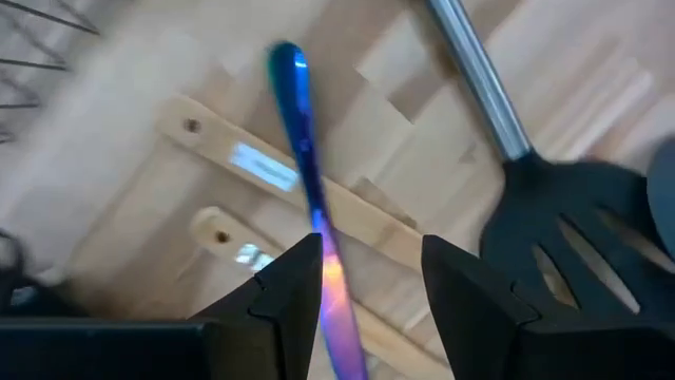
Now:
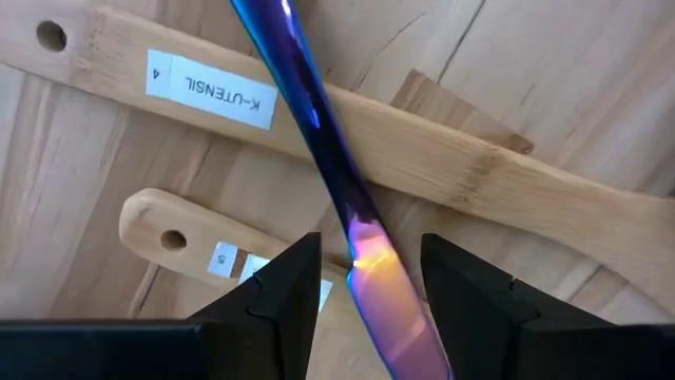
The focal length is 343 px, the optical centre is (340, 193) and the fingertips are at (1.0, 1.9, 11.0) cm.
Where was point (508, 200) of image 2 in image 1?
[402, 249]
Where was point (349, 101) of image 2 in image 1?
[330, 185]
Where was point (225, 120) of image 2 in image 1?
[267, 183]
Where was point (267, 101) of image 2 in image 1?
[291, 178]
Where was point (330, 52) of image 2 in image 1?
[327, 159]
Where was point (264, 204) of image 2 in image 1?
[276, 228]
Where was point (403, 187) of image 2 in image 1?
[351, 234]
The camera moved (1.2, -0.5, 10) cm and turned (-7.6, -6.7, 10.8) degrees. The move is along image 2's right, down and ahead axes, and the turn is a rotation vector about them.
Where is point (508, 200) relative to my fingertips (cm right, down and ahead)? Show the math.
Match in image 1: (402, 249)
Lens distortion: small
With the camera's turn undone = (402, 249) rotated by (7.6, 6.7, -10.8) degrees = (449, 188)
Disparity in x = 449 − 508 = -59 px
Pixels from centre = 449 − 340 = 109 px
Depth = (focal length × move right − pixels from centre × move ahead) ÷ disparity = (343 × 1.2 − 109 × 10) ÷ (-59) = (411.6 − 1090) ÷ (-59) = -678.4 ÷ (-59) = 11.5 cm
Right of the camera = (x − centre x) × depth ÷ focal length = (508 − 340) × 11.5 ÷ 343 = 5.6 cm
Down from the camera = (y − centre y) × depth ÷ focal length = (200 − 193) × 11.5 ÷ 343 = 0.2 cm
Offset = (right, down, depth) − fingertips = (5.6, 0.2, 11.5) − (1.0, 1.9, 11.0) = (4.6, -1.7, 0.5) cm
Between the fingers? maybe
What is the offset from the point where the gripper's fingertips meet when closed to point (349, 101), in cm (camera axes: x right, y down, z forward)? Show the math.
Match in image 1: (330, 185)
Lens distortion: small
With the camera's turn undone = (330, 185) rotated by (7.6, 6.7, -10.8) degrees = (364, 137)
Disparity in y = 137 − 101 = 36 px
Pixels from centre = 137 − 193 = -56 px
Depth = (focal length × move down − pixels from centre × move ahead) ÷ disparity = (343 × (-0.5) − (-56) × 10) ÷ 36 = (-171.5 − (-560)) ÷ 36 = 388.5 ÷ 36 = 10.8 cm
Right of the camera = (x − centre x) × depth ÷ focal length = (349 − 340) × 10.8 ÷ 343 = 0.3 cm
Down from the camera = (y − centre y) × depth ÷ focal length = (101 − 193) × 10.8 ÷ 343 = -2.9 cm
Offset = (right, down, depth) − fingertips = (0.3, -2.9, 10.8) − (1.0, 1.9, 11.0) = (-0.7, -4.8, -0.2) cm
Between the fingers? no
